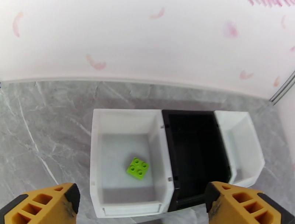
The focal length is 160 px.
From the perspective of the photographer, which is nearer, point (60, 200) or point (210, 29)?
point (60, 200)

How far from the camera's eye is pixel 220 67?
405 mm

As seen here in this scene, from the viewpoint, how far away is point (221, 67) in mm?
407

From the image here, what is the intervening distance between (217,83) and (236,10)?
0.27 meters

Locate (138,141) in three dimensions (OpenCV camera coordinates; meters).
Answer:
(-0.011, 0.051, 0.322)

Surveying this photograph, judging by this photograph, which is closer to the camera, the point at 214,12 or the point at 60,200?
the point at 60,200

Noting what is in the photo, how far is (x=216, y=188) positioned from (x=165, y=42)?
34.2 centimetres

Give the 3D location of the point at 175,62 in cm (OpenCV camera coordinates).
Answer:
(8.7, -14.6, 39.2)

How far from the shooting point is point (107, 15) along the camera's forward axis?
26.8cm

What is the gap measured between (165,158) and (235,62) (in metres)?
0.38

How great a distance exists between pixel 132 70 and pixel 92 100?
137 mm

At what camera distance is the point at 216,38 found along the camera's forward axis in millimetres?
322

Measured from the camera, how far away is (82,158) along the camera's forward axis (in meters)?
0.28

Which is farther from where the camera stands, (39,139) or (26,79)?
(26,79)

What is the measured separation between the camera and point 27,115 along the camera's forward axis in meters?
0.30

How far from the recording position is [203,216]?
255mm

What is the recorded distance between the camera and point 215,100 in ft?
1.43
